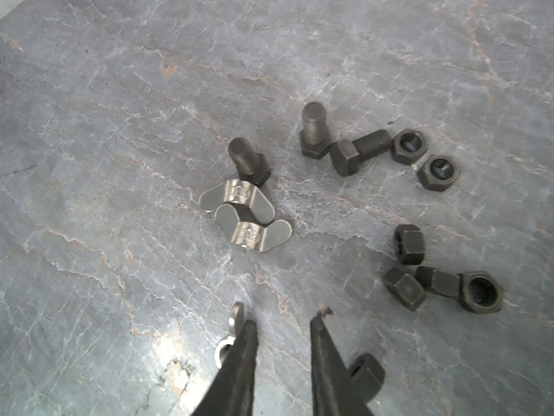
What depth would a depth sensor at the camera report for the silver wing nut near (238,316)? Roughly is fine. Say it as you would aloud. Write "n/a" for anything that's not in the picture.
Sixteen centimetres.
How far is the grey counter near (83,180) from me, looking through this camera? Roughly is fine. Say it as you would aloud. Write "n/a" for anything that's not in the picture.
Twenty-two centimetres.
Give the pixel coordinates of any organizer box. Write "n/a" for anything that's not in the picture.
n/a
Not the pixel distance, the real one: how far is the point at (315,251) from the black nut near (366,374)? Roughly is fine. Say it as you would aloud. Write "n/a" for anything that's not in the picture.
Seven centimetres.
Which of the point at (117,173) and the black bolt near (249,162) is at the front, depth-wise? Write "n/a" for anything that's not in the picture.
The black bolt near (249,162).
